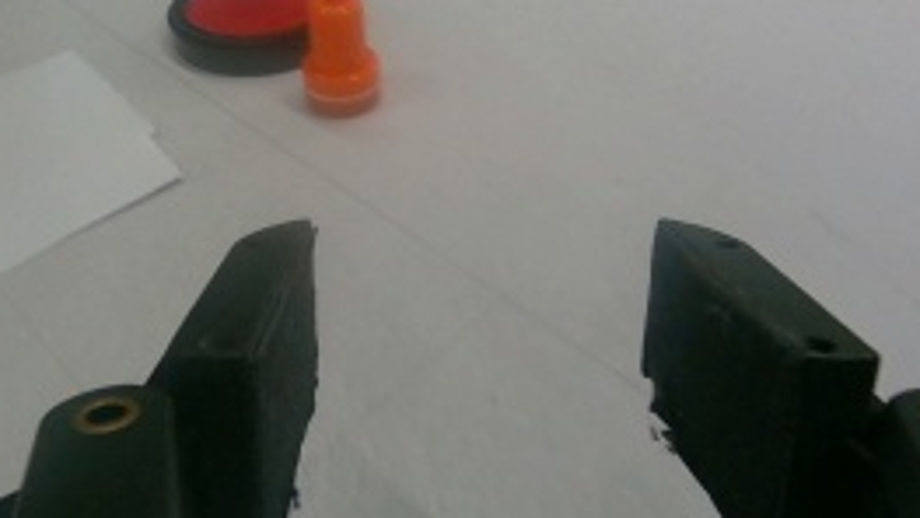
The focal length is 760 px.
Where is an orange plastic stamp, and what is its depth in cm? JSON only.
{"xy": [341, 64], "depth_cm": 25.3}
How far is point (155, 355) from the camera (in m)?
0.188
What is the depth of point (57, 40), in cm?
30.2
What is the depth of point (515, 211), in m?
0.224
